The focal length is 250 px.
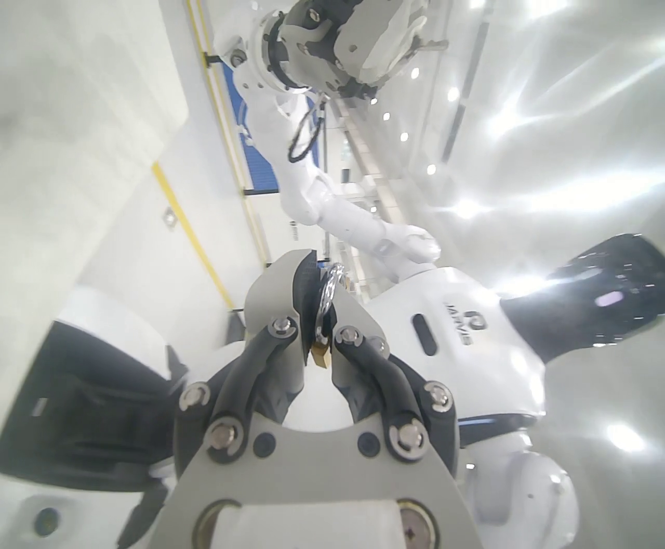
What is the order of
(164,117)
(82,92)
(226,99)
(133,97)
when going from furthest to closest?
(226,99) → (164,117) → (133,97) → (82,92)

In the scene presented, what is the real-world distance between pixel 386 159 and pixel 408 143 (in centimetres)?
84.2

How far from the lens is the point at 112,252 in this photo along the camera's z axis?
110.2 cm

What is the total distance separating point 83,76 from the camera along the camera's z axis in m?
0.252

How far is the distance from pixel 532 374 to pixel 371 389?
446mm

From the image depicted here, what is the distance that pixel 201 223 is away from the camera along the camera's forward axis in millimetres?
2118

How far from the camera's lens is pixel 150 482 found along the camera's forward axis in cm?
63.2

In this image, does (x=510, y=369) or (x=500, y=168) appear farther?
(x=500, y=168)

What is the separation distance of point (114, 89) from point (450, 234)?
4477 mm

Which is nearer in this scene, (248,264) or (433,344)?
(433,344)

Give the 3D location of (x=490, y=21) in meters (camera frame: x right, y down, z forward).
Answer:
(2.410, -3.627, 3.187)

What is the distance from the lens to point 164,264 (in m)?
1.506

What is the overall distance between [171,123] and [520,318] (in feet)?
2.450

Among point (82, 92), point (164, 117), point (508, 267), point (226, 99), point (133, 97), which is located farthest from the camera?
point (508, 267)

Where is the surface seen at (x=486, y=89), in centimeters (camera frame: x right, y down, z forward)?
(236.1, -266.4, 338.2)

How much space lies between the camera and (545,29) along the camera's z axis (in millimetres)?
2453

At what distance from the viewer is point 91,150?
270 mm

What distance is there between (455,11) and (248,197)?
4.544 m

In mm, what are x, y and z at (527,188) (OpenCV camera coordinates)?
(2367, -991, 2762)

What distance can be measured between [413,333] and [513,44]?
14.906 ft

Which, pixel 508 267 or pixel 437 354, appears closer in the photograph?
pixel 437 354

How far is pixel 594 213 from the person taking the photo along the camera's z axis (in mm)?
2069

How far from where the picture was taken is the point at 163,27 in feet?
1.446
